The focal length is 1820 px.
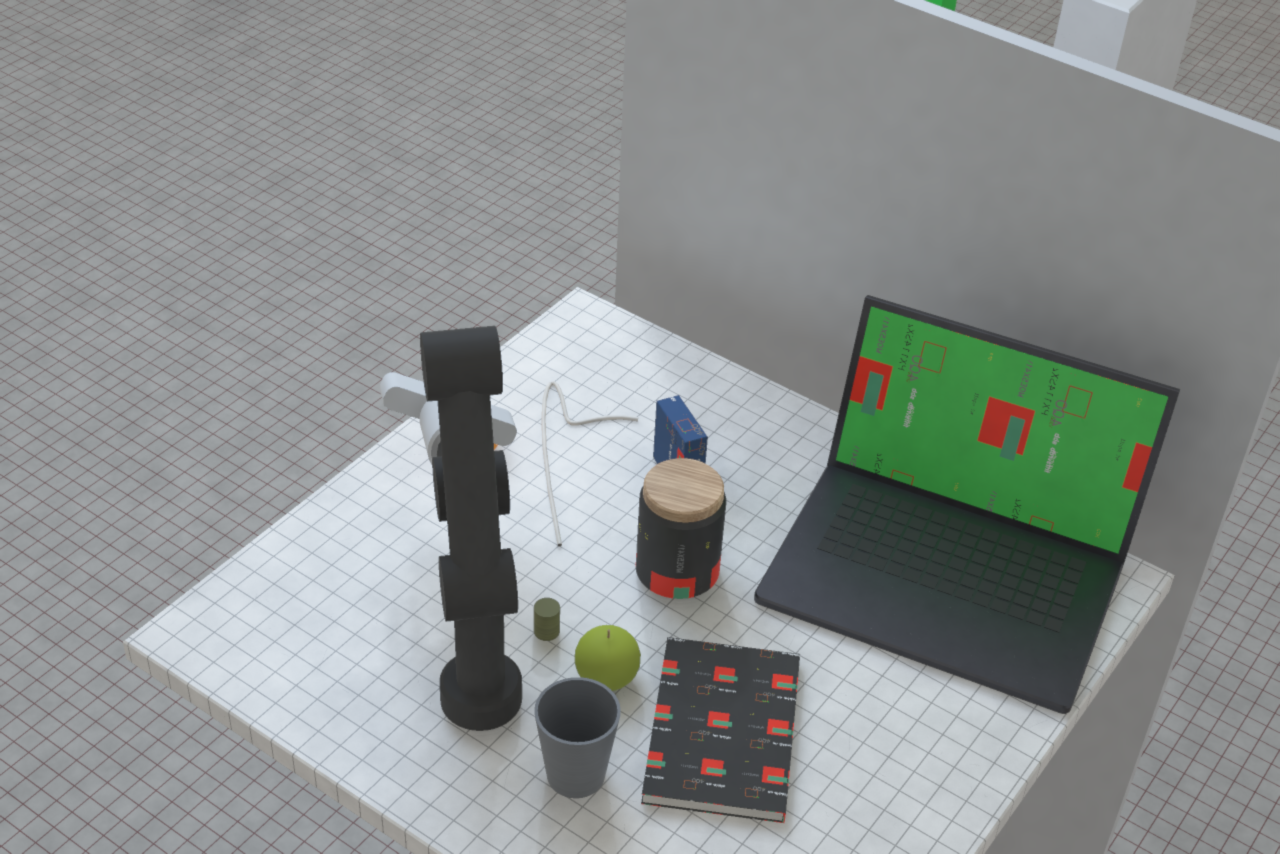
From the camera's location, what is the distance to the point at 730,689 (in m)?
1.778

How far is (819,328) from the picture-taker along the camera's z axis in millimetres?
2199

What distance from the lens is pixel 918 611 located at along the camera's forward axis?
6.133 feet

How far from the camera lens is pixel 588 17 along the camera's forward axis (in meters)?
4.603

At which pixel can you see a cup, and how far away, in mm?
(576, 721), 1707 mm

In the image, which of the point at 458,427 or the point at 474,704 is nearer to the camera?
the point at 458,427

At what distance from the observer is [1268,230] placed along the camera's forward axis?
1767mm

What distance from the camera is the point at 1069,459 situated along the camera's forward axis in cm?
191.3

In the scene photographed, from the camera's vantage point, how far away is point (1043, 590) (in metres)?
1.897

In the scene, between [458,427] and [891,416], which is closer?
[458,427]

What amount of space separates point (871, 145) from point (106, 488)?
1.806m

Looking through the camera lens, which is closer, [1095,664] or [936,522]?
[1095,664]

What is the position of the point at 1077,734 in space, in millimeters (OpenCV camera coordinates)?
(554, 389, 2308)

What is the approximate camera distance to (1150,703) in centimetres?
220.2

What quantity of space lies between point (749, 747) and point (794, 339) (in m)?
0.659

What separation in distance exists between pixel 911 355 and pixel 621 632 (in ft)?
1.460

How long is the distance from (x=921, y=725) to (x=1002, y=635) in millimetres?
144

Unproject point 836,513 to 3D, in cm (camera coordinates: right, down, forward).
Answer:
(21.2, 9.3, 197.1)
